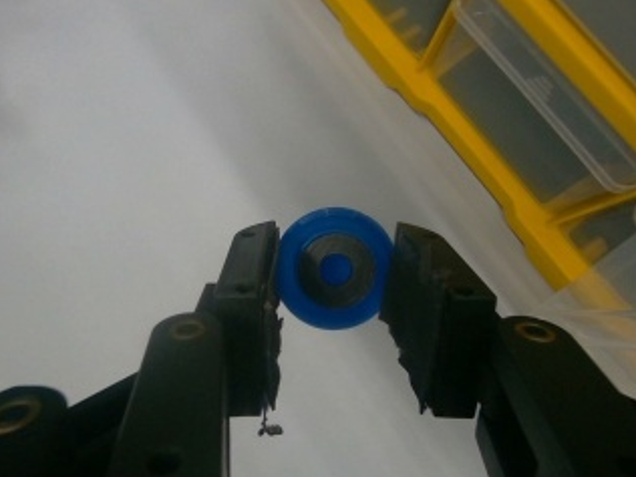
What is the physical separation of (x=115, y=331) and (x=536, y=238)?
0.260 meters

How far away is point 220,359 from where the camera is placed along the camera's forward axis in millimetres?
63

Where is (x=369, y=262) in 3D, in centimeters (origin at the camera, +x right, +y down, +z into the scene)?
(1.2, 0.6, 10.4)

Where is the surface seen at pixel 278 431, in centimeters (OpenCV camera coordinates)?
(-2.3, 11.4, 25.8)

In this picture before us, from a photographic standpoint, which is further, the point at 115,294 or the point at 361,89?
the point at 361,89

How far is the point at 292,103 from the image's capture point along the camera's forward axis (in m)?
0.296

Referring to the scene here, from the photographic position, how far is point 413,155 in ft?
0.965

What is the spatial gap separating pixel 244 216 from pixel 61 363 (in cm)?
14.4

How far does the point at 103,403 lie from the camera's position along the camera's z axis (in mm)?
64

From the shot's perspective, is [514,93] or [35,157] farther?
[35,157]

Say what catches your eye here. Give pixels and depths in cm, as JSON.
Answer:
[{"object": "small blue disc", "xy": [335, 270], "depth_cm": 10.3}]

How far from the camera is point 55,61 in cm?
29.2

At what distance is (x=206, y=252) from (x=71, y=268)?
8.6cm

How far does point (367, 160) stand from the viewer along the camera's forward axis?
11.50 inches

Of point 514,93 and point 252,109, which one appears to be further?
point 252,109

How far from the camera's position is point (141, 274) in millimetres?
270

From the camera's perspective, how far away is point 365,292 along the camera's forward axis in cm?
10.5

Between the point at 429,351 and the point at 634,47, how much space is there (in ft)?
0.514
